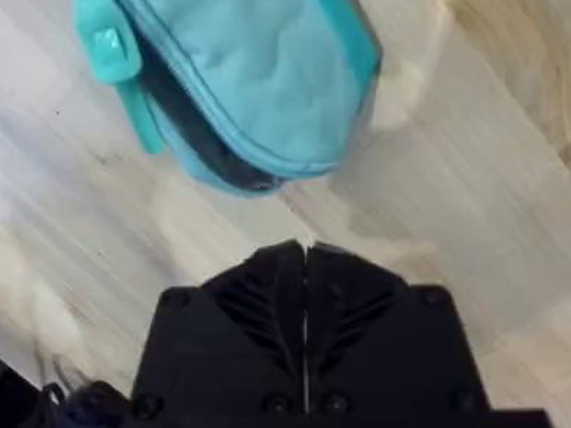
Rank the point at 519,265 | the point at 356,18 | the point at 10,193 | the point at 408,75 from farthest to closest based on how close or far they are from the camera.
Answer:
the point at 10,193
the point at 519,265
the point at 408,75
the point at 356,18

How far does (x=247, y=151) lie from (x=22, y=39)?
0.18 meters

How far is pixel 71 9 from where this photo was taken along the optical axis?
0.29 meters

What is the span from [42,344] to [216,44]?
34.5 cm

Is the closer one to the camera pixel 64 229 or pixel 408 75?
pixel 408 75

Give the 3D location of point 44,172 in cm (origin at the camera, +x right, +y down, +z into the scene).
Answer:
(-15.8, -2.7, 35.3)

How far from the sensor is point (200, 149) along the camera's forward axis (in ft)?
0.70

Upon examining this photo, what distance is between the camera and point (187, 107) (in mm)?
210

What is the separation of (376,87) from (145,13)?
0.430 feet

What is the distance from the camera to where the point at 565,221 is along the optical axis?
28.6 centimetres

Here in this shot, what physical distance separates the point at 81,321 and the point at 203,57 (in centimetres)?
29.2

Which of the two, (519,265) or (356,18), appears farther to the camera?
(519,265)

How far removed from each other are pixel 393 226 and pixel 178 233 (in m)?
0.14

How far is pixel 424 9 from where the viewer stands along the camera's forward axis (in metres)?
0.25

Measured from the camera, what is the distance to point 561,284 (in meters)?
0.30

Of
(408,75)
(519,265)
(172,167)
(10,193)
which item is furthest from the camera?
(10,193)

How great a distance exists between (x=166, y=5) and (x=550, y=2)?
171 mm

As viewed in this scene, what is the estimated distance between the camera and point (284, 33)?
8.44 inches

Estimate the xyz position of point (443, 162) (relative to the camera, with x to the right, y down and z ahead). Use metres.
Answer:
(0.086, -0.028, 0.286)

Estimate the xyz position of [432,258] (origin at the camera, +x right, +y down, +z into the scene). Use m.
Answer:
(0.089, 0.027, 0.316)

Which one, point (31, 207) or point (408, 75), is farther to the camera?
point (31, 207)

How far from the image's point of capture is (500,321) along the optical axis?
327 millimetres

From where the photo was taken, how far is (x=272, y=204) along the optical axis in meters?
0.32
